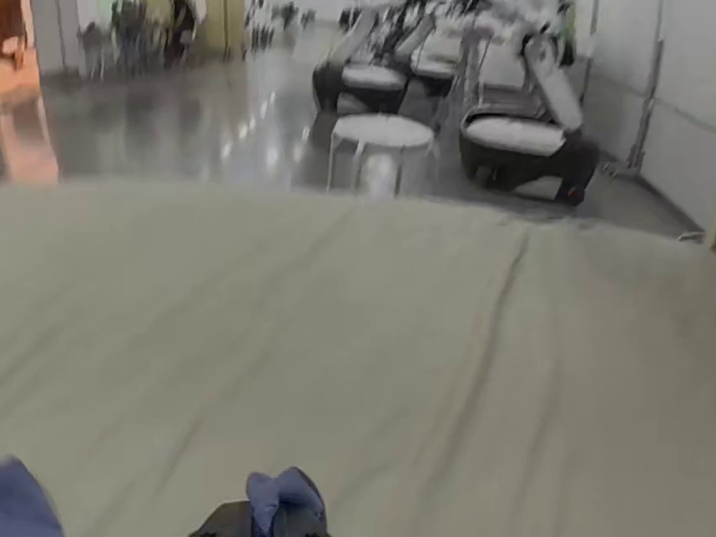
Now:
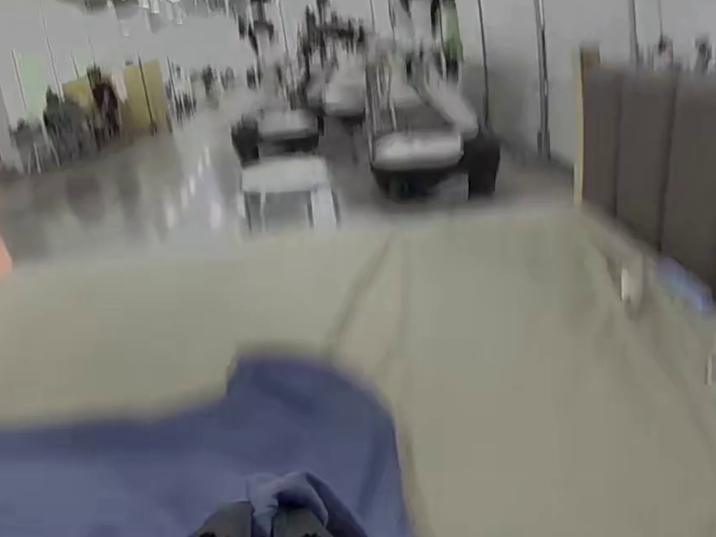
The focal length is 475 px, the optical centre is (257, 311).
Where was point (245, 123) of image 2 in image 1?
[329, 67]
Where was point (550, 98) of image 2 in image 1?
[653, 114]
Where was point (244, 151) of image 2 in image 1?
[322, 95]
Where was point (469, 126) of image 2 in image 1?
[574, 122]
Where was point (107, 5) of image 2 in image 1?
out of view
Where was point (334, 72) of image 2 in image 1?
[430, 32]
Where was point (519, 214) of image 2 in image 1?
[653, 244]
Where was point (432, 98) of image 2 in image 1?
[541, 84]
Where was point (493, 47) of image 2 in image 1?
[602, 45]
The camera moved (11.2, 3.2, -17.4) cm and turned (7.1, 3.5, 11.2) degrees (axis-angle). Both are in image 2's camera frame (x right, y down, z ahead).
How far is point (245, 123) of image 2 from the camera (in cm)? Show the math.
Match in image 1: (329, 67)
Lens distortion: too large to triangulate
Depth: about 383.2 cm
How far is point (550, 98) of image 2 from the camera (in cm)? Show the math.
Match in image 1: (653, 114)
Lens distortion: too large to triangulate
Depth: about 263.2 cm
